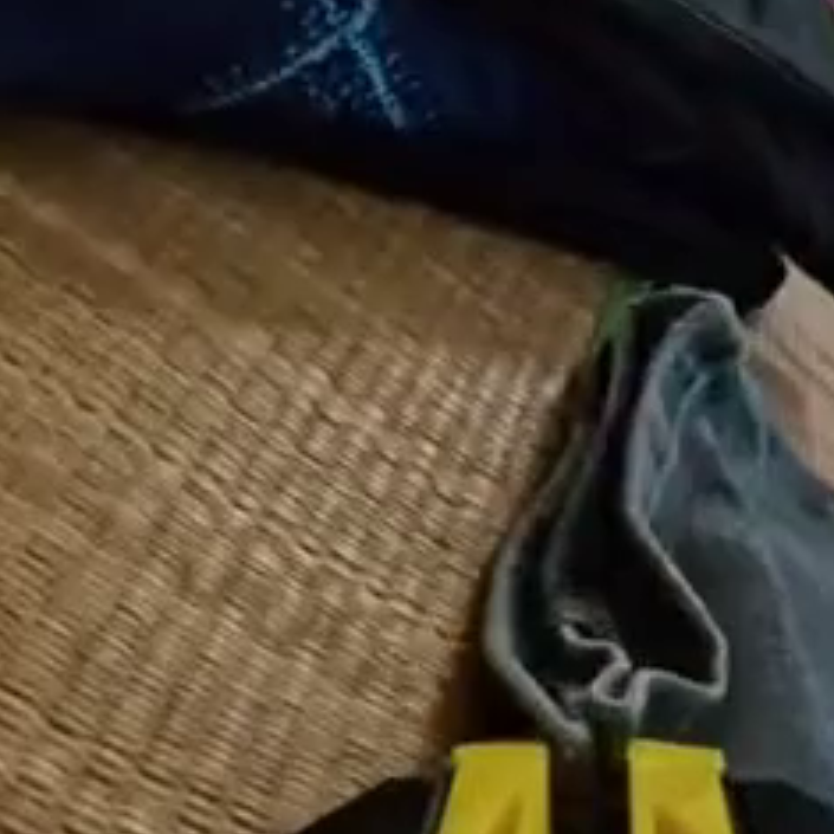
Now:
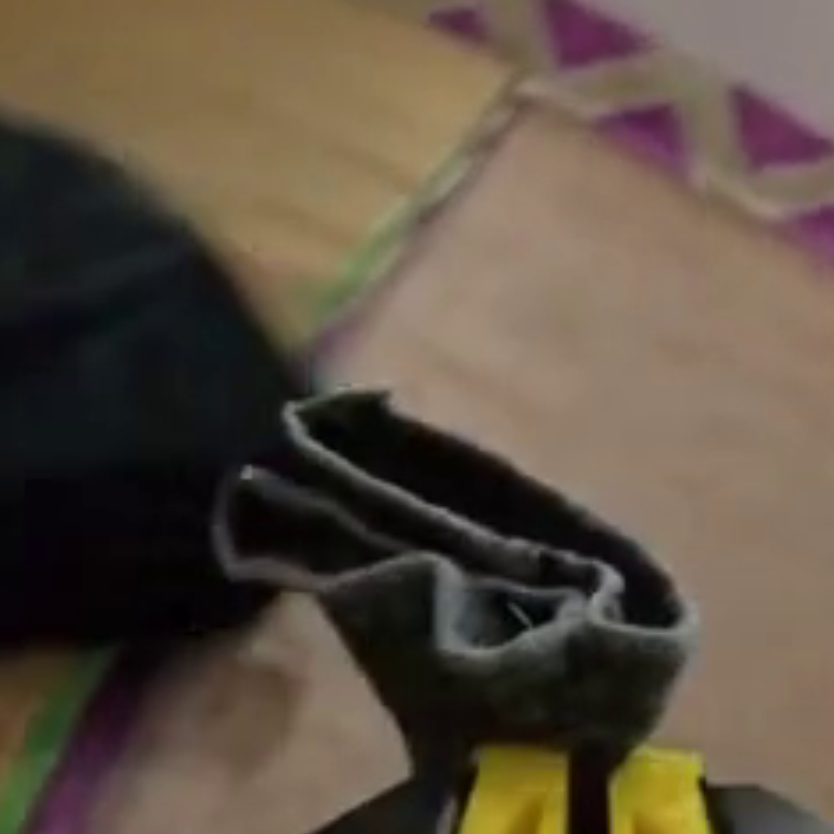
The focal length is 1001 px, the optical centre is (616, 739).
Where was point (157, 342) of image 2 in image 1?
out of view
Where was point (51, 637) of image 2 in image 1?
[583, 244]
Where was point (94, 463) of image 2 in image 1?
[754, 48]
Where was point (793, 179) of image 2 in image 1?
out of view
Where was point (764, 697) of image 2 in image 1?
out of view
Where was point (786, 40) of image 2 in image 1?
out of view
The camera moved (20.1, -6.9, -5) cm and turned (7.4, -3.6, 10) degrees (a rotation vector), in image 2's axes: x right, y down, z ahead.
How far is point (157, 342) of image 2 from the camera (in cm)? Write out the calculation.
In image 1: out of view, so can't triangulate
Depth ≈ 34.7 cm
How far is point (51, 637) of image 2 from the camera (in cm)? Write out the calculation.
In image 1: (583, 244)
Lens distortion: too large to triangulate
Depth ≈ 34.6 cm
